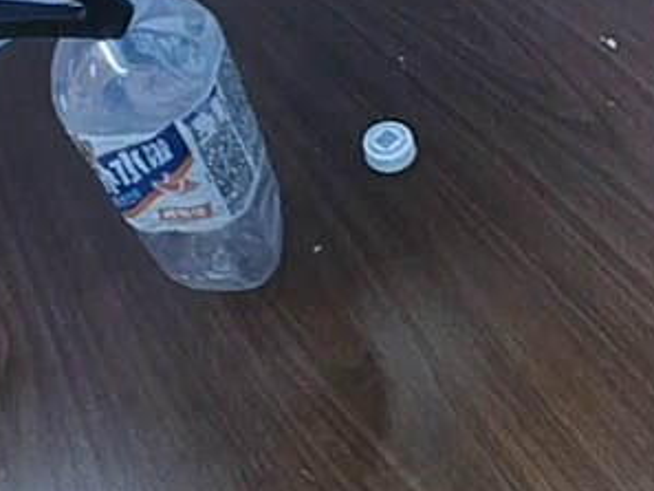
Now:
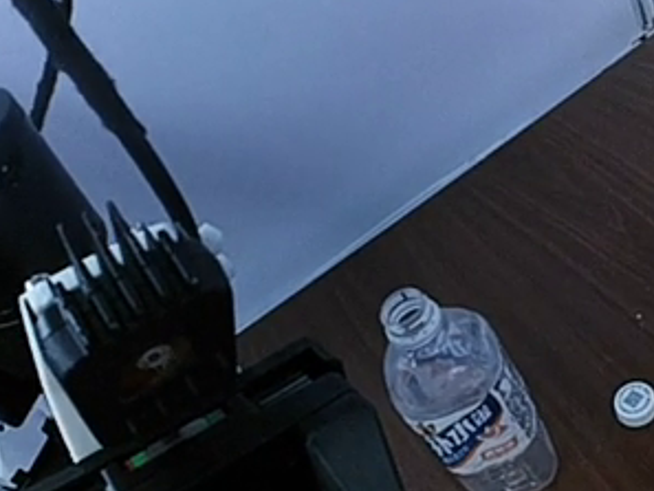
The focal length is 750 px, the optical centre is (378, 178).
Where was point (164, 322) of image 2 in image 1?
moved
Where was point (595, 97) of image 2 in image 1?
out of view
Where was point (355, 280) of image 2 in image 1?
hidden
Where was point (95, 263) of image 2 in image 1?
moved
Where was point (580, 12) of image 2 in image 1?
out of view
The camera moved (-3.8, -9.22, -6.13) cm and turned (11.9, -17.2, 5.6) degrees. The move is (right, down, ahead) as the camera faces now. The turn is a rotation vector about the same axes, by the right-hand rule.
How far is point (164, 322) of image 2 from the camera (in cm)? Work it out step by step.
In image 1: it moved, so can't triangulate
Depth ≈ 12.8 cm
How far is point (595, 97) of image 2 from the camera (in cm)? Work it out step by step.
In image 1: out of view, so can't triangulate
Depth ≈ 76.2 cm
